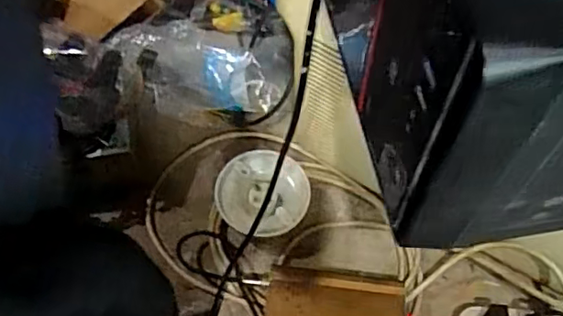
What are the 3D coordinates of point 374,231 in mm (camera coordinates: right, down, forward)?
(111, 87, 677)

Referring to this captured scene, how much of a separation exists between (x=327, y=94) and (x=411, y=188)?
0.331 meters

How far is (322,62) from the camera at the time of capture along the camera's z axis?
560 mm

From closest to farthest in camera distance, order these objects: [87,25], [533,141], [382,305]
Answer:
[533,141] < [382,305] < [87,25]

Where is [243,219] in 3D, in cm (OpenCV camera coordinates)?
(-4.3, 7.0, 64.5)

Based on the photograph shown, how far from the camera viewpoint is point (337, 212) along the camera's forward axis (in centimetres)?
69.5

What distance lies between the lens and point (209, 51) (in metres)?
0.695

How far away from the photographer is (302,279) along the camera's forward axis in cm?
59.1

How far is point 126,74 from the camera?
2.136 ft

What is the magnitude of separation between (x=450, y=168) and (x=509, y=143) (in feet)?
0.096

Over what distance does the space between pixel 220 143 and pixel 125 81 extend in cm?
14.9

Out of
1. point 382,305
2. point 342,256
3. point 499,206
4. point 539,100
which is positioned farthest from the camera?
point 342,256

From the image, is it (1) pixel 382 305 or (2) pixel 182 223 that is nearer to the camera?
(1) pixel 382 305

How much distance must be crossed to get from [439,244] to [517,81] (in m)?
0.149

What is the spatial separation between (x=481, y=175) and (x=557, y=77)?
70mm

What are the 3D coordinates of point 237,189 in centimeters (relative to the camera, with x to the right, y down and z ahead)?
(-5.1, 3.6, 66.0)

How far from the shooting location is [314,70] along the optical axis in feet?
1.904

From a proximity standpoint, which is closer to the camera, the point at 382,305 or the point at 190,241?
the point at 382,305

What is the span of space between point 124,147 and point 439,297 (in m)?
0.393

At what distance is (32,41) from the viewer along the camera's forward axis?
320mm

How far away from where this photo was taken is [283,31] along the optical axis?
79.4 centimetres

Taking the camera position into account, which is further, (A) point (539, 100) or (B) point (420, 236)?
(B) point (420, 236)

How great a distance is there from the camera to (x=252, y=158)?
0.675 metres
